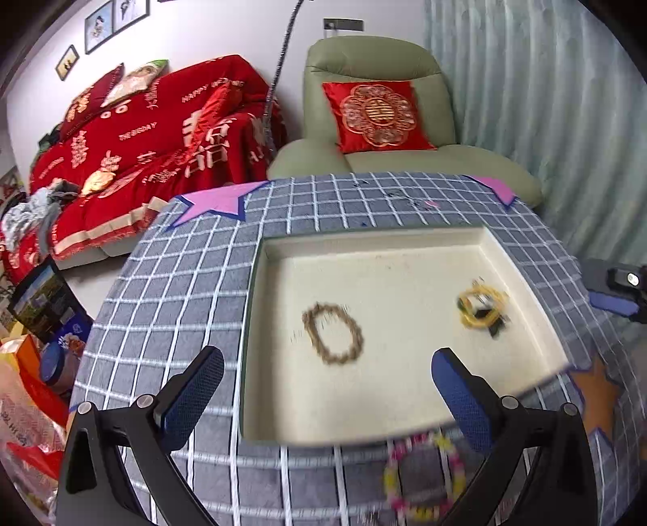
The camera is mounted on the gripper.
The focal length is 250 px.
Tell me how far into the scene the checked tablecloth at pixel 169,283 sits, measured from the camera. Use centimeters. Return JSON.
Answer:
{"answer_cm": 27}
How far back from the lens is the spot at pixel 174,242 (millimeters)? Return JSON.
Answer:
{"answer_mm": 331}
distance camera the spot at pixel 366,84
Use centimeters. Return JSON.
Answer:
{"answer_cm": 70}
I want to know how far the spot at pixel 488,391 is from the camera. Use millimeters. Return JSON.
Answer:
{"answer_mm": 68}
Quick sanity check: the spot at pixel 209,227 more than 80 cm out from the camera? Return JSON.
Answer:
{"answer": false}
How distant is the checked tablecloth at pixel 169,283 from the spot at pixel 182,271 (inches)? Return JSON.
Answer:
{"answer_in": 1}
